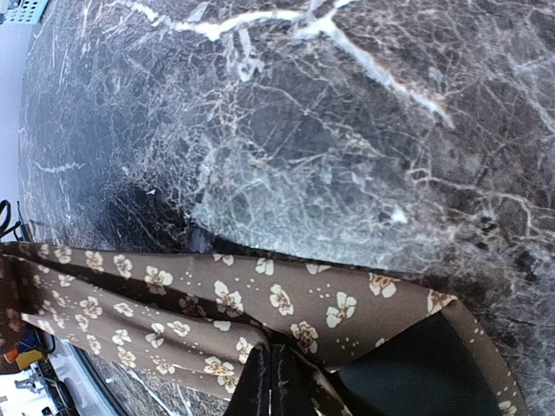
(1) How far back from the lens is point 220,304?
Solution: 105 mm.
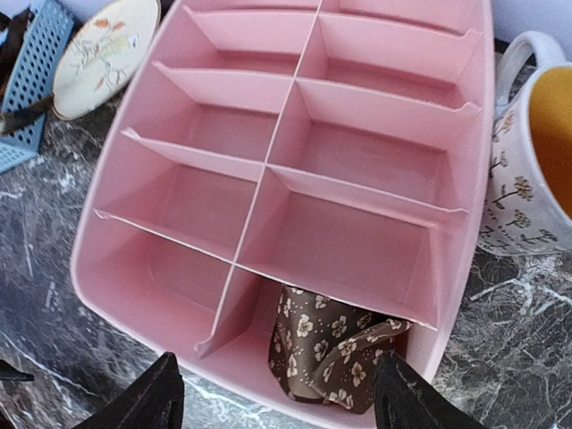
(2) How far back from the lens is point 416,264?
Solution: 198 mm.
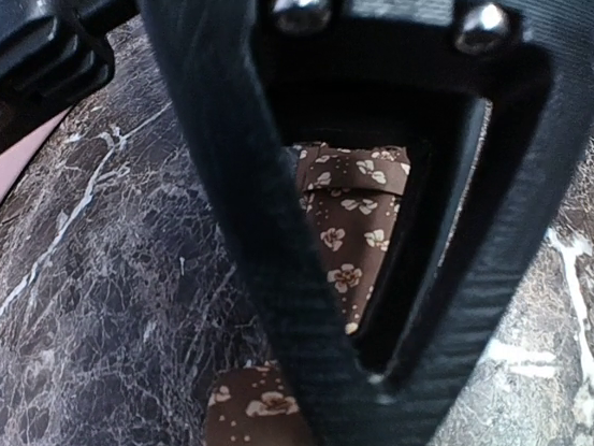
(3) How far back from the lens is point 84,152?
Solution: 199 mm.
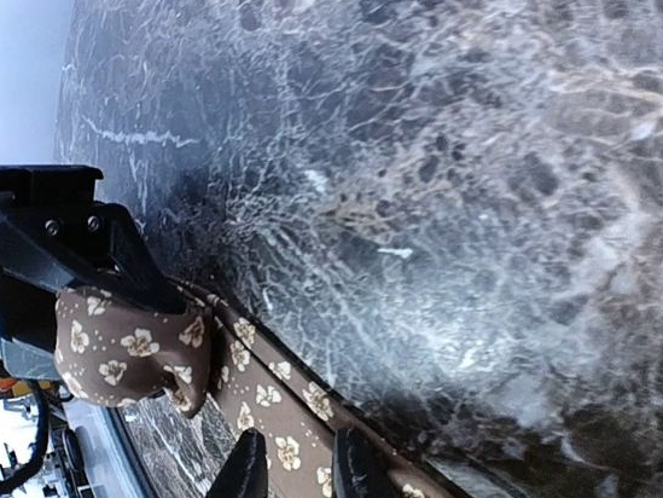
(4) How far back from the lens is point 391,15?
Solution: 80 mm.
